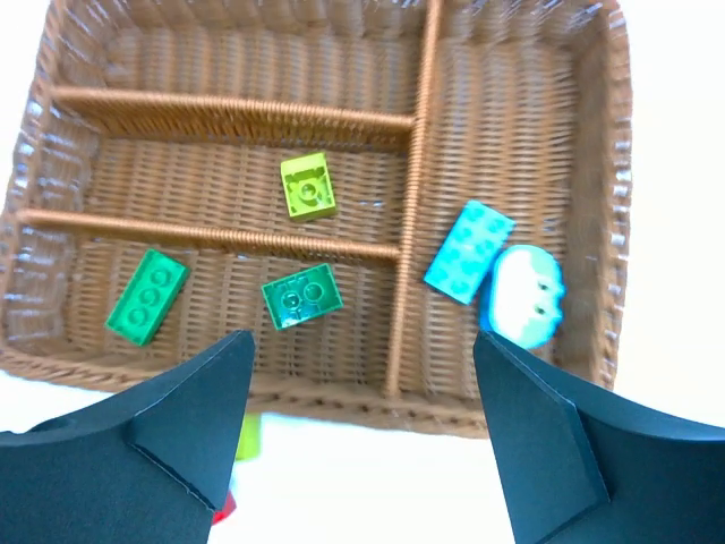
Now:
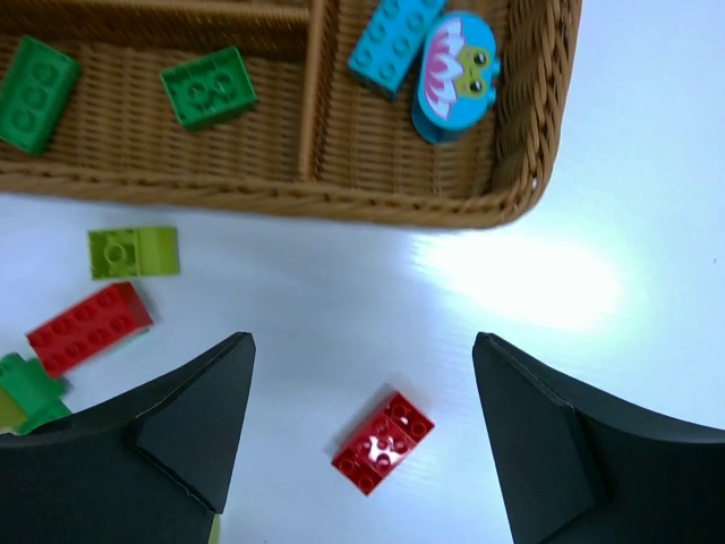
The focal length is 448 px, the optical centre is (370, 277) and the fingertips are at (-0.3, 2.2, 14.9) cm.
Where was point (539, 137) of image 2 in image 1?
[601, 360]
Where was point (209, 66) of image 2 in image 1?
[302, 278]
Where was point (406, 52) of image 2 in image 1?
[476, 272]
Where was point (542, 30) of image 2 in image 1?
[597, 265]
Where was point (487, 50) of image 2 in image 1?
[552, 278]
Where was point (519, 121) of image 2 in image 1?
[581, 341]
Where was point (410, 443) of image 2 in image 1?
out of view
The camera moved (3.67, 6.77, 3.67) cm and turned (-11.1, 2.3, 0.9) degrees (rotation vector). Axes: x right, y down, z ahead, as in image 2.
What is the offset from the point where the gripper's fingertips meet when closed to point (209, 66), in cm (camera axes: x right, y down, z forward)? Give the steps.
Match in image 1: (302, 278)
Lens distortion: small
Without the rotation = (302, 278) rotated by (11.1, -2.3, -0.9) degrees = (281, 191)
Parallax in y = 191 - 66 = 125 px
Pixels from centre = 191 - 277 = -86 px
Depth = (focal length * move down - pixels from centre * move ahead) / parallax = (448 * 6.77 - (-86) * 3.67) / 125 = (3032.96 - (-315.62)) / 125 = 3348.58 / 125 = 26.8 cm
Right of the camera: about -9.8 cm
Down from the camera: about -12.8 cm
Offset = (right, down, depth) - fingertips = (-9.8, -12.8, 26.8) - (-0.3, 2.2, 14.9) = (-9.5, -15.0, 11.9) cm
Between the fingers? no
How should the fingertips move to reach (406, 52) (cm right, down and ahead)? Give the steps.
Match in image 1: (476, 272)
Lens distortion: small
Without the rotation = (476, 272) rotated by (11.1, -2.3, -0.9) degrees = (458, 183)
Parallax in y = 183 - 52 = 131 px
Pixels from centre = 183 - 277 = -94 px
Depth = (focal length * move down - pixels from centre * move ahead) / parallax = (448 * 6.77 - (-94) * 3.67) / 131 = (3032.96 - (-344.98)) / 131 = 3377.94 / 131 = 25.8 cm
Right of the camera = (x - centre x) * depth / focal length = (406 - 370) * 25.8 / 448 = 2.1 cm
Down from the camera = (y - centre y) * depth / focal length = (52 - 277) * 25.8 / 448 = -13.0 cm
Offset = (right, down, depth) - fingertips = (2.1, -13.0, 25.8) - (-0.3, 2.2, 14.9) = (2.4, -15.2, 10.9) cm
Between the fingers? no
